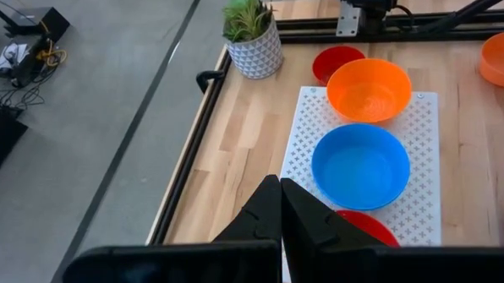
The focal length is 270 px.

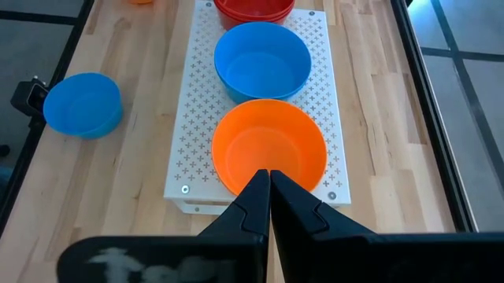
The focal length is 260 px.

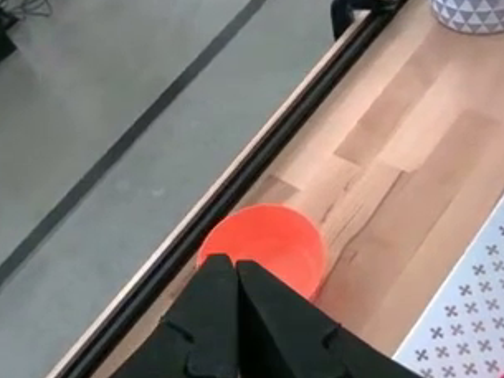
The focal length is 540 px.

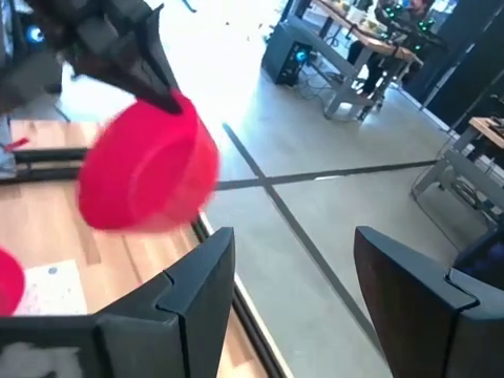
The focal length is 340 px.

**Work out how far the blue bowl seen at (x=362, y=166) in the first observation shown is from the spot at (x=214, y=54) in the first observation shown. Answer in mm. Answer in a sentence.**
The blue bowl seen at (x=362, y=166) in the first observation shown and the spot at (x=214, y=54) in the first observation shown are 1958 millimeters apart.

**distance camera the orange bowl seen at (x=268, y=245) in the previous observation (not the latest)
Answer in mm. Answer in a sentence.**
Relative to the camera, the orange bowl seen at (x=268, y=245) in the previous observation (not the latest) sits at a depth of 522 millimeters.

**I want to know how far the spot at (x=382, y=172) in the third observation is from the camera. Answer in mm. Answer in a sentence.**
The spot at (x=382, y=172) in the third observation sits 558 millimeters from the camera.

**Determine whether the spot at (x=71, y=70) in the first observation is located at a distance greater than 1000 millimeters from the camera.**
Yep.

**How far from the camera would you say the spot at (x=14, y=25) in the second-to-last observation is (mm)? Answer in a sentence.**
The estimated depth of the spot at (x=14, y=25) in the second-to-last observation from the camera is 2701 millimeters.

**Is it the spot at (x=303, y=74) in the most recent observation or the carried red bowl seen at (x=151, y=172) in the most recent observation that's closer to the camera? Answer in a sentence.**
Of the two, the spot at (x=303, y=74) in the most recent observation and the carried red bowl seen at (x=151, y=172) in the most recent observation, the one nearest the camera is the carried red bowl seen at (x=151, y=172) in the most recent observation.

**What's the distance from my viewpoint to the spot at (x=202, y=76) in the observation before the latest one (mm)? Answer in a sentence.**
The depth of the spot at (x=202, y=76) in the observation before the latest one is 2064 millimeters.

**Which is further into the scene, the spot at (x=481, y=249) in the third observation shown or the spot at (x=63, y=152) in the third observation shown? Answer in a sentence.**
Out of the spot at (x=481, y=249) in the third observation shown and the spot at (x=63, y=152) in the third observation shown, the one further from the camera is the spot at (x=63, y=152) in the third observation shown.

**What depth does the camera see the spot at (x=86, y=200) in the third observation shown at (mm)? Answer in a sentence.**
Looking through the camera, the spot at (x=86, y=200) in the third observation shown is about 1840 millimeters away.

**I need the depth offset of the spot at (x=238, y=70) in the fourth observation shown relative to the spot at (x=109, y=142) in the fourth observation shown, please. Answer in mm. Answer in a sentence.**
The difference in camera distance, the spot at (x=238, y=70) in the fourth observation shown minus the spot at (x=109, y=142) in the fourth observation shown, is 3230 millimeters.

